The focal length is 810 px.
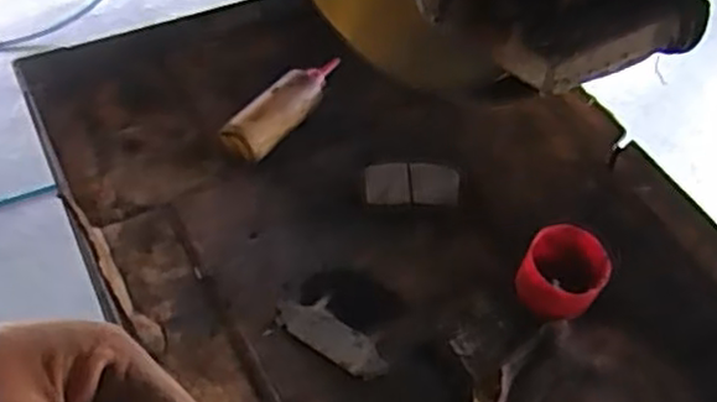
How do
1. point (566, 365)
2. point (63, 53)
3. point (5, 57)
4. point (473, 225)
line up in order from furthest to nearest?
1. point (5, 57)
2. point (63, 53)
3. point (473, 225)
4. point (566, 365)

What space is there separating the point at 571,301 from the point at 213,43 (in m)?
0.421

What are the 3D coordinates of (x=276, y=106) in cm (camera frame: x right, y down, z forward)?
(-7.2, -8.3, 72.2)

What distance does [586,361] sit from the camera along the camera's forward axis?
2.000 ft

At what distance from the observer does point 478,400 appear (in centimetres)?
58.6

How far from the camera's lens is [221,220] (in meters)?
0.688

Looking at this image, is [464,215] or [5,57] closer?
[464,215]

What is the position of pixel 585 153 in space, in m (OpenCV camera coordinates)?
(0.203, -0.042, 0.715)

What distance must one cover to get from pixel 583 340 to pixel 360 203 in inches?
8.57

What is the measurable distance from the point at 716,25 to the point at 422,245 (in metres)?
1.445

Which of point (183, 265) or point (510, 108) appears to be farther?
point (510, 108)

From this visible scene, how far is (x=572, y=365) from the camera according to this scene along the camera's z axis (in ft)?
1.990

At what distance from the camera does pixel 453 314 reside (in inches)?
25.41

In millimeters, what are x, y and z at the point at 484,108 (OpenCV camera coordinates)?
(117, -86, 743)

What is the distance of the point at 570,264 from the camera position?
0.618 meters

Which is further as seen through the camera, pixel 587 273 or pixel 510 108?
pixel 510 108

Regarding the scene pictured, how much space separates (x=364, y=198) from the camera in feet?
2.304

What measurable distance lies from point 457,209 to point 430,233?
1.29 inches

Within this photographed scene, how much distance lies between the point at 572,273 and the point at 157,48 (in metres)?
0.444

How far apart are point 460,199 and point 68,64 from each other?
0.381 m

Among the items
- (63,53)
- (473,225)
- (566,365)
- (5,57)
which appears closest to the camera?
(566,365)

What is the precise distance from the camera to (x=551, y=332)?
622mm

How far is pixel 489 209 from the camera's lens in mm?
699
